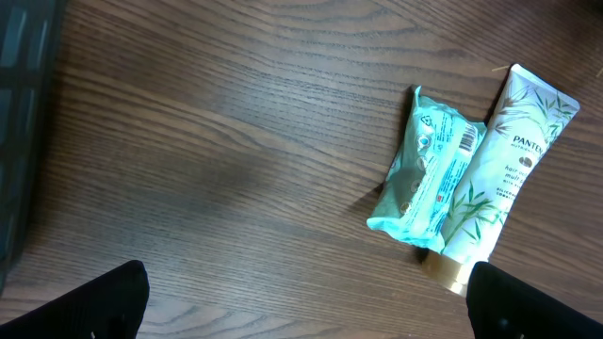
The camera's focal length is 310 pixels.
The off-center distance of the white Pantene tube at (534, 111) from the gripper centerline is 210mm right.
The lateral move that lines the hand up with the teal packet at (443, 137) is 113mm right.
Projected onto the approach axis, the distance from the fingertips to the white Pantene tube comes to 200mm.
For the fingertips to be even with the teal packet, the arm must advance 162mm.
